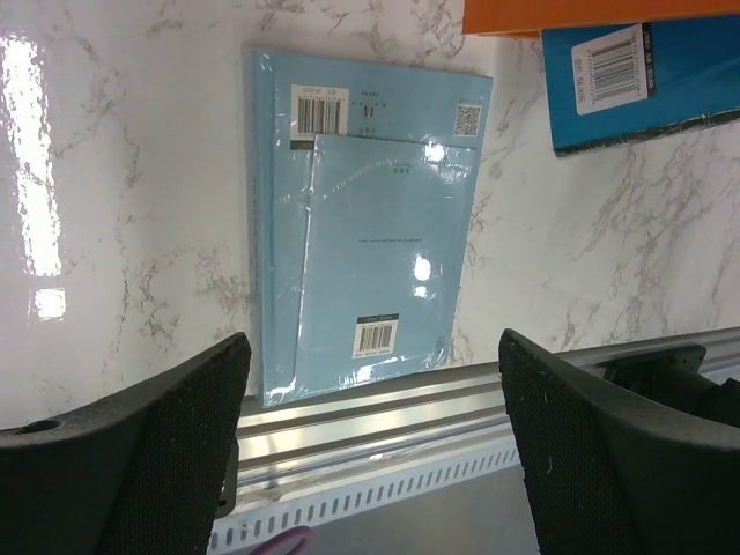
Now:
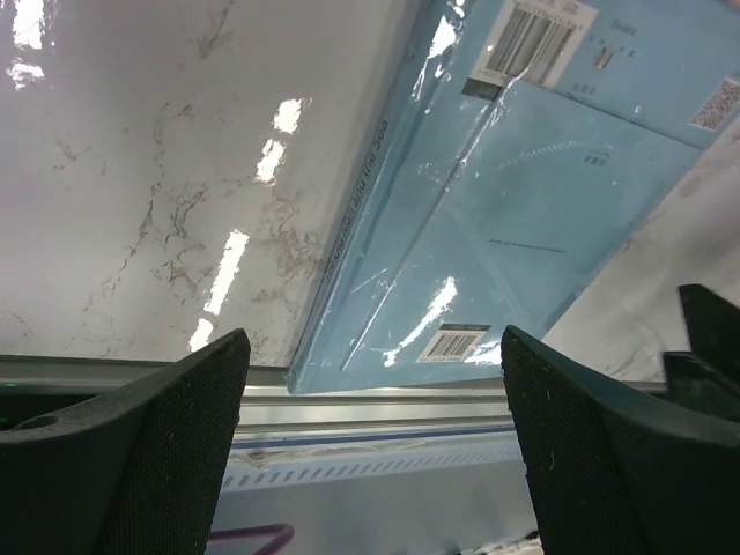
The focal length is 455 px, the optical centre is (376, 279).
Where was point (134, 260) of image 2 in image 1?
[125, 325]
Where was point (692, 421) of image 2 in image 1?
on the gripper
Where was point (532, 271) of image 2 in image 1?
[406, 260]
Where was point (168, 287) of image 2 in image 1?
[152, 340]
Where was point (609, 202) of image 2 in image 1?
[433, 195]
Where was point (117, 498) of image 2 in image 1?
on the gripper
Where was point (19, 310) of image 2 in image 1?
[58, 382]
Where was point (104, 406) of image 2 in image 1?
on the gripper
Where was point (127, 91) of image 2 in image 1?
[95, 216]
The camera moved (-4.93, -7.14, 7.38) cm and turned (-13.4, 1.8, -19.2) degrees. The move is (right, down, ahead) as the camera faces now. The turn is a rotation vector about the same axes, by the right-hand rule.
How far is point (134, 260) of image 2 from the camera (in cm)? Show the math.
Same point in image 1: (125, 325)
Lens distortion: small
Without the rotation = (125, 325) rotated by (13.4, -1.8, 19.2) degrees = (116, 128)
Shift in y = 128 − 260 = -132 px
Pixels from centre = 128 − 279 = -151 px
Depth = (focal length × move down − pixels from centre × move ahead) / shift = (455 × (-7.14) − (-151) × 7.38) / (-132) = (-3248.7 − (-1114.38)) / (-132) = -2134.32 / (-132) = 16.2 cm
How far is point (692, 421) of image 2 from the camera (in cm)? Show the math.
Same point in image 1: it moves with the camera, so can't triangulate
Estimated depth ≈ 7.4 cm
